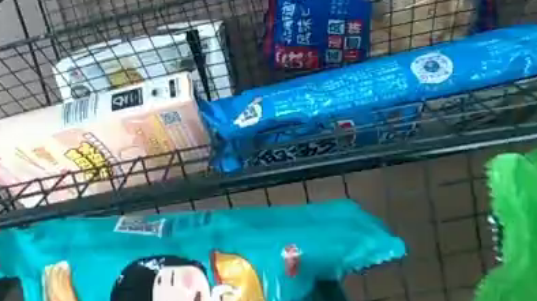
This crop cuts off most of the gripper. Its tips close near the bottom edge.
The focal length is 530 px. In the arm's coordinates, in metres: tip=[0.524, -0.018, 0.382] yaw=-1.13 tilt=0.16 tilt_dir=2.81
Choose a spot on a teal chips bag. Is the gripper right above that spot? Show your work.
Teal chips bag: at (198, 298)
Spot straight below the gripper: (170, 287)
Gap right in the picture ≈ 0.009 m
Gap up in the picture ≈ 0.003 m
Picture right, in the arm's axes = (cos(yaw), sin(yaw)) = (cos(-1.13), sin(-1.13)) = (0.427, -0.904)
Picture up, in the arm's axes = (-sin(yaw), cos(yaw)) = (0.904, 0.427)
Move = gap right × picture right + gap up × picture up = 0.009 × (0.427, -0.904) + 0.003 × (0.904, 0.427) = (0.007, -0.007) m
Goal = tip + move = (0.524, -0.018) + (0.007, -0.007) = (0.531, -0.025) m
Length of the move = √(0.007² + (-0.007)²) = 0.010 m
Lined up (within 0.02 m)? 0.010 < 0.02, so yes
